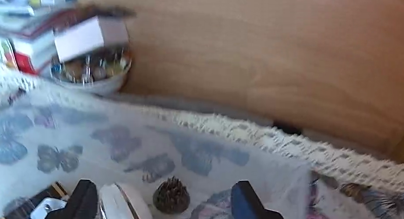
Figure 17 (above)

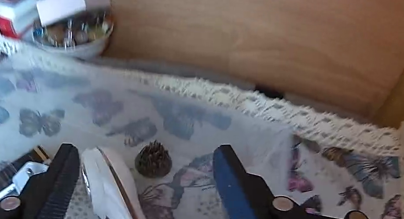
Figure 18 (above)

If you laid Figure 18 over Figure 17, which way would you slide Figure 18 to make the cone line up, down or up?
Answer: down
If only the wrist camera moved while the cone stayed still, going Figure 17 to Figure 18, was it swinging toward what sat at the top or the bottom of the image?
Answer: the bottom
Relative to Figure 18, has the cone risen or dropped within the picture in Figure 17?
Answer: dropped
